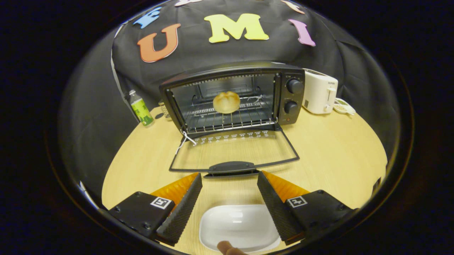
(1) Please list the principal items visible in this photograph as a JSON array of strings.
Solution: ["toaster oven", "round tan item", "white dish", "green bottle", "white appliance", "coloured letters", "gripper fingers", "table", "black cloth"]
(2) From the camera's point of view, which is nearer: the green label at (141, 108) or the round bread roll at (226, 102)?
Solution: The round bread roll
(3) open gripper how much for the round bread roll at (226, 102)?
Solution: 6.6 cm
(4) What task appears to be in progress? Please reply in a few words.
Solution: Moving food between an oven and a dish
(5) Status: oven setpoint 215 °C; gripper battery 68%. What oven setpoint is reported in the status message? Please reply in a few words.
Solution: 215 °C
(6) What depth does the camera see the object at (319, 92) at?
Solution: 26.6 cm
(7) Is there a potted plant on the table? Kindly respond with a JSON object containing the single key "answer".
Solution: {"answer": "no"}
